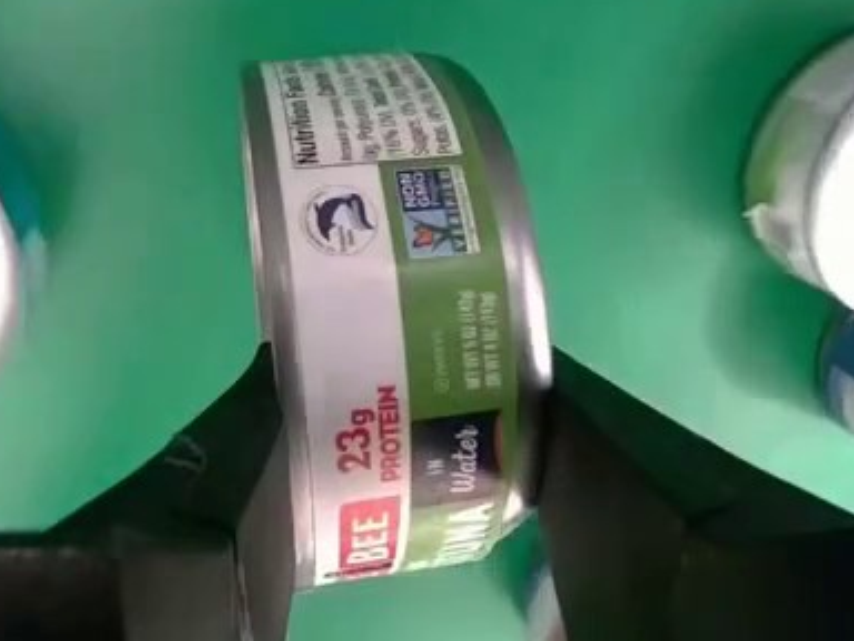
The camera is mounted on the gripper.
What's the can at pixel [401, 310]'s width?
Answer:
around 3.5 cm
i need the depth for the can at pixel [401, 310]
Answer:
around 8.5 cm
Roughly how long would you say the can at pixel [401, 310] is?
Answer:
around 7.2 cm
